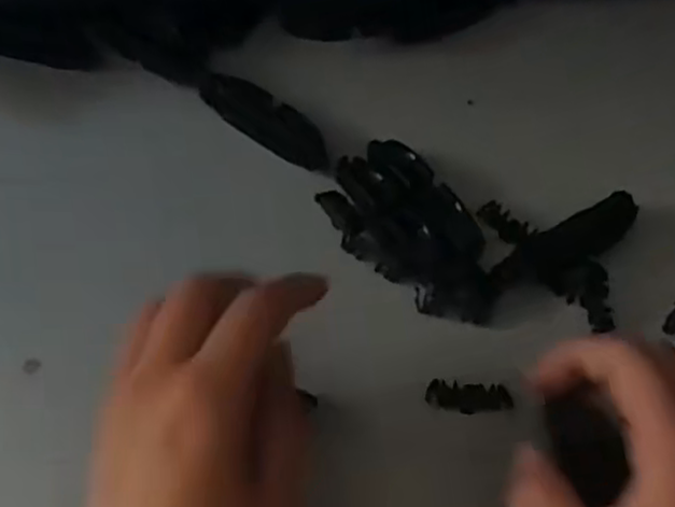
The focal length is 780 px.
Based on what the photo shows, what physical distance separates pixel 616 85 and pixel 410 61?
113 millimetres

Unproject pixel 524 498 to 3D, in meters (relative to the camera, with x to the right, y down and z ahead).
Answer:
(0.061, 0.080, 0.252)

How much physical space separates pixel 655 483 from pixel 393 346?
0.427ft

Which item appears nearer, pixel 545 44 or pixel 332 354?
pixel 332 354

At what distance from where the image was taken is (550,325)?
0.354m

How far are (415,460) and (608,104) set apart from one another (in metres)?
0.222

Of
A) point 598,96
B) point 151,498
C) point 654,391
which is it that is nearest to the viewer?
point 151,498

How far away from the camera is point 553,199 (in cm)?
38.0

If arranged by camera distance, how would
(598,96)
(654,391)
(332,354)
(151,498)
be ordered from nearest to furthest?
(151,498) < (654,391) < (332,354) < (598,96)

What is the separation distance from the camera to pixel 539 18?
46.7 centimetres

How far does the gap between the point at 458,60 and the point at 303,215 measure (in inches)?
5.46

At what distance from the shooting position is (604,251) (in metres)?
0.367

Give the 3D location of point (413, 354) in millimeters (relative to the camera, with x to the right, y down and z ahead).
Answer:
(34, 45, 344)

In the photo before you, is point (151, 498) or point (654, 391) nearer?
point (151, 498)

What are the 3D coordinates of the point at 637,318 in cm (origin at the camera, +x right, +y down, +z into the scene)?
(13.5, 2.9, 35.2)

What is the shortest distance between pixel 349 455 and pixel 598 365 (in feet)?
0.367

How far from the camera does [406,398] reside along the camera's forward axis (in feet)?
1.103

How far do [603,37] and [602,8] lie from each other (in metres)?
0.032

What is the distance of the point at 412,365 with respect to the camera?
1.121ft

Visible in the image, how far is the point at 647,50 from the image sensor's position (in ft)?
1.474

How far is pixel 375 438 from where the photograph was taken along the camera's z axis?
1.077ft

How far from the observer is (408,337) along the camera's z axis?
1.134 feet

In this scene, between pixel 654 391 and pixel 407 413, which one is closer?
pixel 654 391
